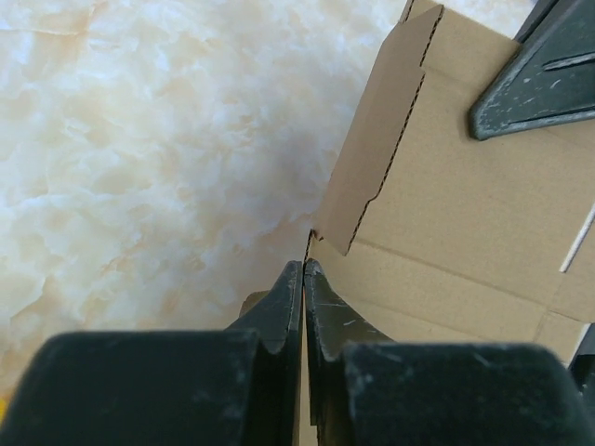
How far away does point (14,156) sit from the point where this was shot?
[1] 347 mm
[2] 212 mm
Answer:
2
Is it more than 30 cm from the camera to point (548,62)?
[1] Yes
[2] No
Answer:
2
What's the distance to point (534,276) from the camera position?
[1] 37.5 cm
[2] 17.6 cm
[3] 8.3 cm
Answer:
2
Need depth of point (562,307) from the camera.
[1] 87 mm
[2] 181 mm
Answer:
2
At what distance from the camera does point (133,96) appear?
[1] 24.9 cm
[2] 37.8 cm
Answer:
1
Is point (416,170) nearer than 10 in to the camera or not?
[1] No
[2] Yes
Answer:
2
